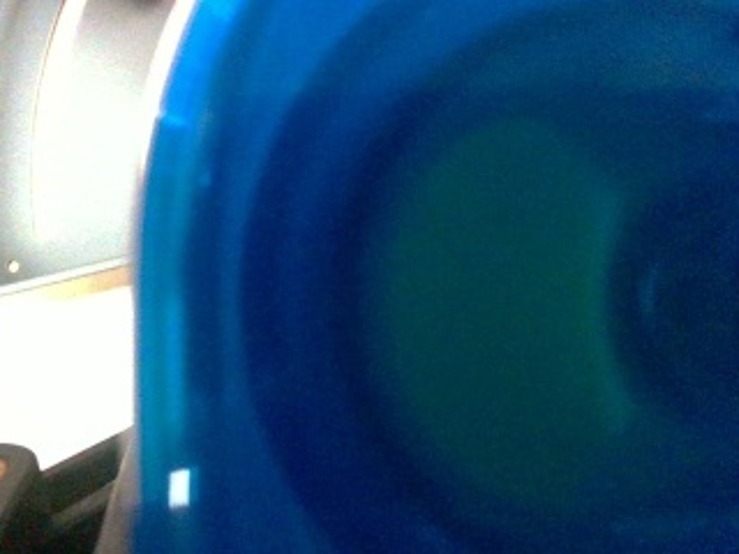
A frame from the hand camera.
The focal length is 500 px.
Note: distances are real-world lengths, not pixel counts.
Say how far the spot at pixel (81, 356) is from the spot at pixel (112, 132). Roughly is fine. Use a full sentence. From the spot at pixel (81, 356) to the spot at pixel (112, 132) it is 8cm.
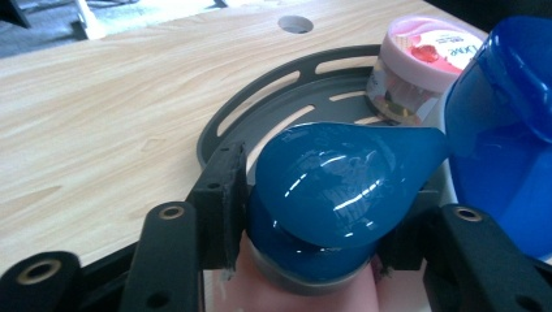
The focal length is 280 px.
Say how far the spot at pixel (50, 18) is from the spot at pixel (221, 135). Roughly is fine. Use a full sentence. From the spot at pixel (50, 18) to the spot at pixel (221, 135) it is 176cm.
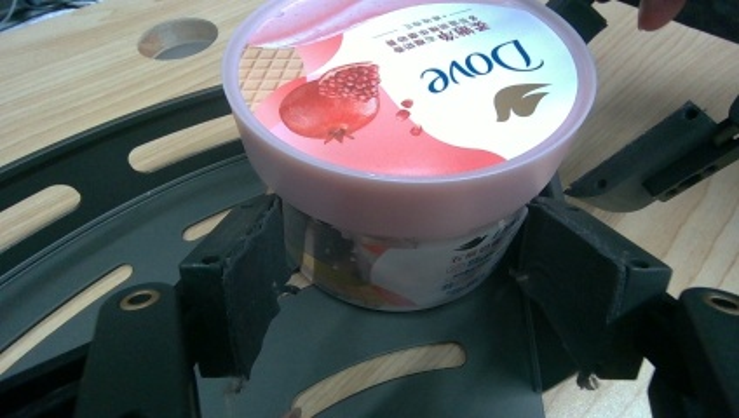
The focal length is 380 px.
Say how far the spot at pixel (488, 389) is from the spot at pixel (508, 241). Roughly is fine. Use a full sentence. From the spot at pixel (488, 389) to the spot at pixel (508, 241) it is 5cm.
